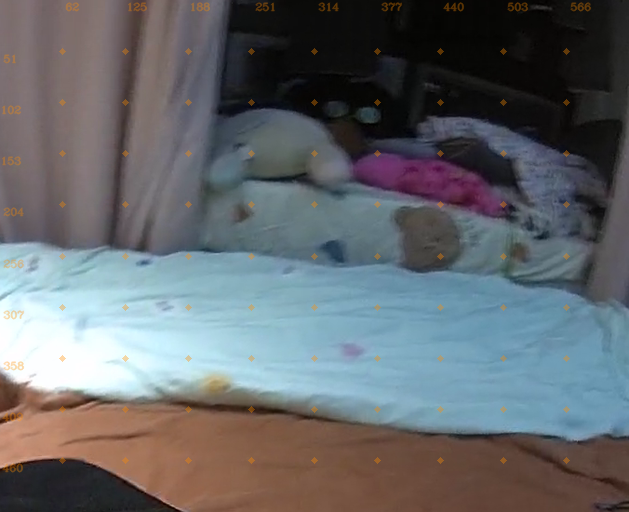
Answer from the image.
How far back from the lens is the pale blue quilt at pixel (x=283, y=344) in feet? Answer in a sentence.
It's roughly 3.0ft from the lens.
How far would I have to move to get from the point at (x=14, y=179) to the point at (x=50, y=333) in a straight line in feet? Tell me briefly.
Just about 2.0ft.
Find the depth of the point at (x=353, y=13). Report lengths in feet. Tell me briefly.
Roughly 5.3ft from the viewpoint.
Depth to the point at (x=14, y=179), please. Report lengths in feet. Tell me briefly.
Roughly 4.2ft.
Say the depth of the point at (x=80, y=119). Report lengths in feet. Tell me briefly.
Approximately 4.1ft.
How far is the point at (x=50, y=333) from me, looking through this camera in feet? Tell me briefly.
Maybe 2.8ft.
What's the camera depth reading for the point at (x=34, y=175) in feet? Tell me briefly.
Roughly 4.2ft.
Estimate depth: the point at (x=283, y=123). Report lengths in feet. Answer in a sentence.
It's about 4.9ft away.
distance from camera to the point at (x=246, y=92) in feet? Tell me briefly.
Roughly 5.6ft from the viewpoint.
